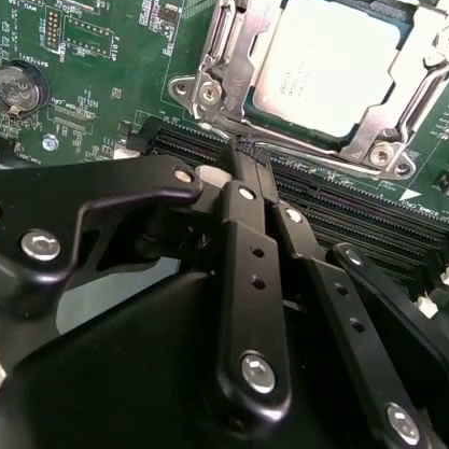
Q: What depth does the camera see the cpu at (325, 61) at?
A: approx. 6 inches
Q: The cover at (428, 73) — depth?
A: approx. 6 inches
